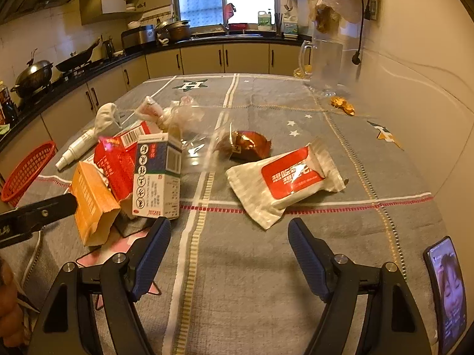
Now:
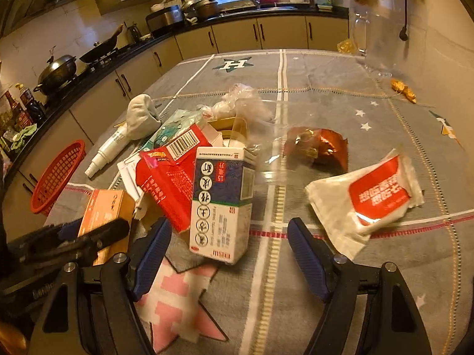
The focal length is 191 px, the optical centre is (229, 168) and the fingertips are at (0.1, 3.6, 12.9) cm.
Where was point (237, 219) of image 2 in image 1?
[164, 183]
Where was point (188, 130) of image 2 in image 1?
[138, 126]
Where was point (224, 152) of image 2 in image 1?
[156, 137]
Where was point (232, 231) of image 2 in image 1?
[161, 192]
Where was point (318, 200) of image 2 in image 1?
[236, 180]
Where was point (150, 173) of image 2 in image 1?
[105, 153]
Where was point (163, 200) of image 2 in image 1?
[112, 175]
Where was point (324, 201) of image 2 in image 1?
[242, 181]
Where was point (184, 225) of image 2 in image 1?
[124, 194]
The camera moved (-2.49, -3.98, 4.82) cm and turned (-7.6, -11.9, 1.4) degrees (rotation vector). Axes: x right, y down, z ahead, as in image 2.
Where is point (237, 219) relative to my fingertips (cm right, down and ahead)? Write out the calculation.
Same point in image 1: (164, 183)
Lens distortion: small
With the camera's turn undone = (164, 183) rotated by (7.6, 11.9, -1.4) degrees = (206, 158)
Shift in y = 158 - 219 = -61 px
Pixels from centre = 158 - 168 = -10 px
Depth = (focal length * move down - pixels from centre * move ahead) / shift = (191 * (-3.98) - (-10) * 4.82) / (-61) = (-760.18 - (-48.2)) / (-61) = -711.98 / (-61) = 11.7 cm
Right of the camera = (x - centre x) * depth / focal length = (237 - 229) * 11.7 / 191 = 0.5 cm
Down from the camera = (y - centre y) * depth / focal length = (219 - 168) * 11.7 / 191 = 3.1 cm
Offset = (right, down, depth) - fingertips = (0.5, 3.1, 11.7) - (0.1, 3.6, 12.9) = (0.4, -0.5, -1.2) cm
Between the fingers? yes
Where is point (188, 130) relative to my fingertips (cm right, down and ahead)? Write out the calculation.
Same point in image 1: (138, 126)
Lens distortion: too large to triangulate
Estimated depth ~ 17.1 cm
Right of the camera ~ -3.8 cm
Down from the camera ~ -3.5 cm
Offset = (right, down, depth) - fingertips = (-3.8, -3.5, 17.1) - (0.1, 3.6, 12.9) = (-3.9, -7.1, 4.2) cm
Between the fingers? no
